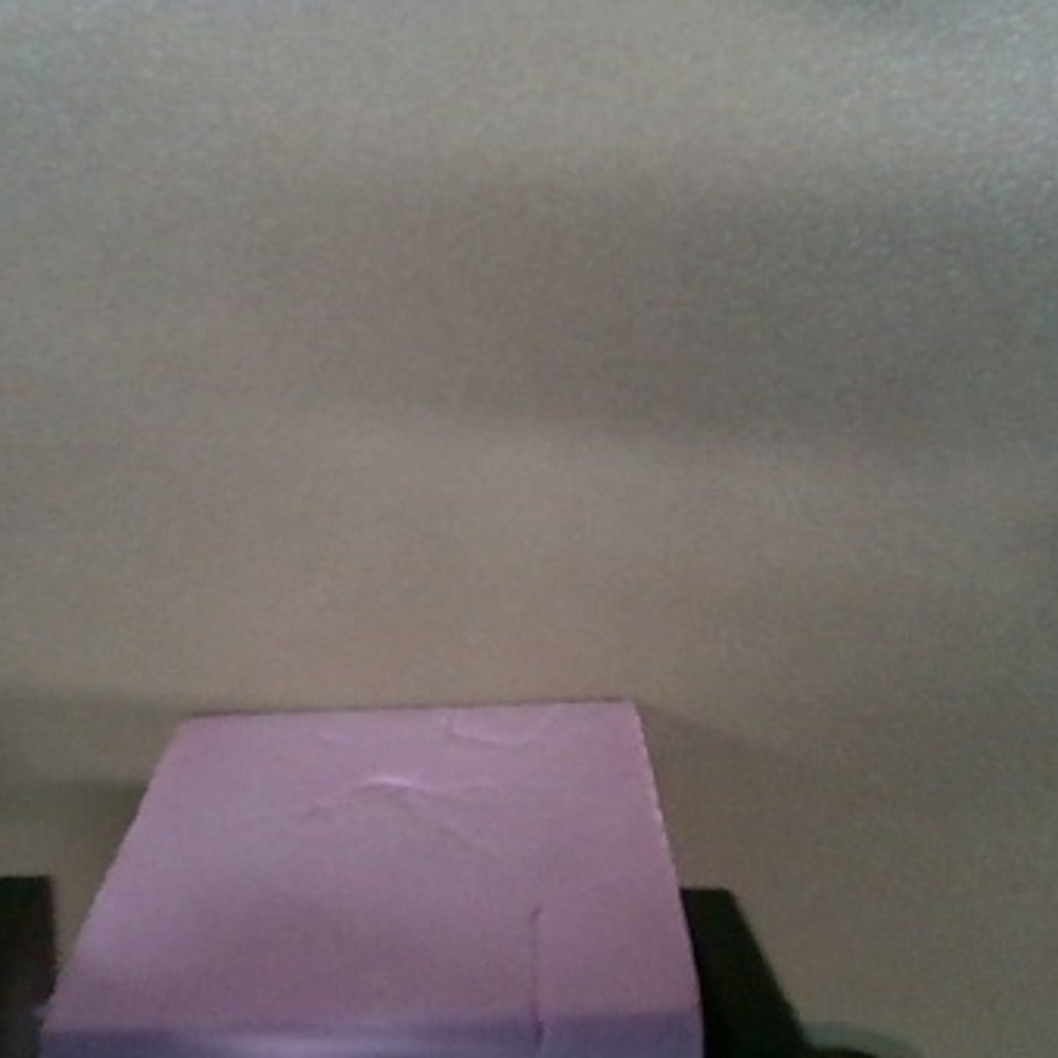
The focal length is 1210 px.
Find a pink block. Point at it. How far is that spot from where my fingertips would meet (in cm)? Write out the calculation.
Where the fingertips would meet: at (363, 961), depth ≈ 16.4 cm
Pink block: at (378, 991), depth ≈ 11.5 cm
Ahead = object depth - fingertip depth = 11.5 - 16.4 = -4.9 cm
Right of the fingertips ≈ 0.4 cm
Down from the fingertips ≈ -1.6 cm
Distance = sqrt(ahead^2 + right^2 + down^2) = sqrt((-4.9)^2 + 0.4^2 + (-1.6)^2) = 5.2 cm
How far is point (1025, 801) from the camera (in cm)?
17.1
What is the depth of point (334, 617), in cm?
16.3
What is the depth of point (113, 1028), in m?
0.112
